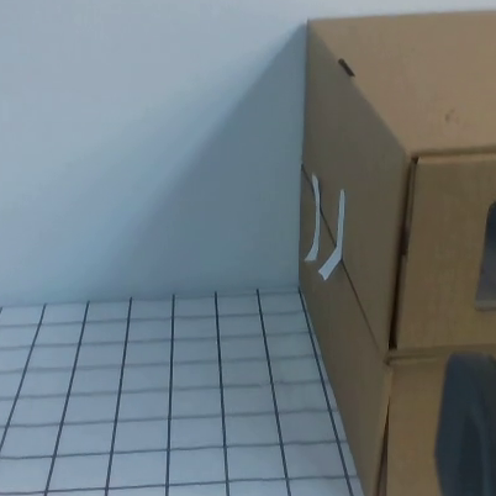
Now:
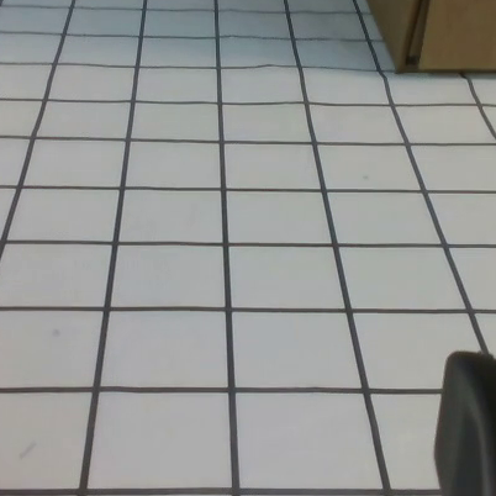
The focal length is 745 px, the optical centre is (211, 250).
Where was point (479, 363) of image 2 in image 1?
on the gripper
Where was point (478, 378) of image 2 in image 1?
on the gripper
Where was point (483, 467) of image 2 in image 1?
on the gripper
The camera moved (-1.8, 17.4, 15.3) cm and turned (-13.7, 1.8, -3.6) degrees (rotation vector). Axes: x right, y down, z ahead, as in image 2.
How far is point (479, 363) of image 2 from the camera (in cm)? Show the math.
Match in image 1: it moves with the camera, so can't triangulate
Depth by eye: about 11.1 cm
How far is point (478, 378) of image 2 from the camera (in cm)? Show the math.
Match in image 1: it moves with the camera, so can't triangulate
Depth by eye: about 10.5 cm
